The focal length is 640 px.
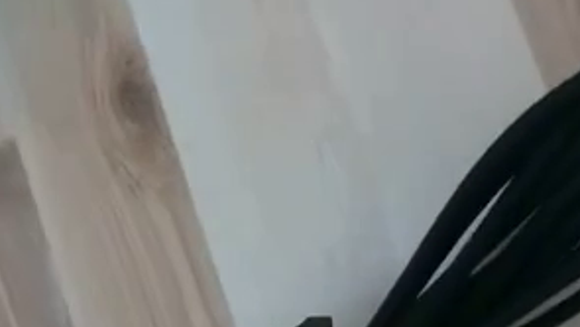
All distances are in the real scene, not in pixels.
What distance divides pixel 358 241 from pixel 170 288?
0.049 metres

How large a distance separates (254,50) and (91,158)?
51 millimetres

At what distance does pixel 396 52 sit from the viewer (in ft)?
0.475

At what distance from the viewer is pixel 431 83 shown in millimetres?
140

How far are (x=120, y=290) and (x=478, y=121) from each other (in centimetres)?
9.6

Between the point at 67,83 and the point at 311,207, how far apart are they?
75 millimetres

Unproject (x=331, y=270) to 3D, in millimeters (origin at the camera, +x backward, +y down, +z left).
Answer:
(-144, 24, -10)

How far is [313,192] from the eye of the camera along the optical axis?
0.148 m

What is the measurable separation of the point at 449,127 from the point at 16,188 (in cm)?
11.5

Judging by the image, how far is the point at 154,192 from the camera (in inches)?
6.51

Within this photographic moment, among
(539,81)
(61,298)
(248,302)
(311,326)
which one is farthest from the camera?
(61,298)

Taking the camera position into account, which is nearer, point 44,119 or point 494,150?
point 494,150

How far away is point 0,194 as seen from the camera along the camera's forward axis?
0.184 metres

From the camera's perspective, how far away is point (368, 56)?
147mm

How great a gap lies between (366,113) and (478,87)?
0.085 ft

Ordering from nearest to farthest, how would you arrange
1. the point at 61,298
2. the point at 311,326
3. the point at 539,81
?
the point at 311,326
the point at 539,81
the point at 61,298

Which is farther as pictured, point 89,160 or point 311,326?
point 89,160

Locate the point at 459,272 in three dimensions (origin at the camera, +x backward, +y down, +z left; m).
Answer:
(-0.109, 0.019, -0.030)

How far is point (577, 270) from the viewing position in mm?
105

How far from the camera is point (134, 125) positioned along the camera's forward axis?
170 mm

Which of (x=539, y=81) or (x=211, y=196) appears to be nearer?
(x=539, y=81)

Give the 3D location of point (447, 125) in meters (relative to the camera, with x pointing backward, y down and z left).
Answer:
(-0.138, -0.009, -0.035)

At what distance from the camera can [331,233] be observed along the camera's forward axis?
145 millimetres
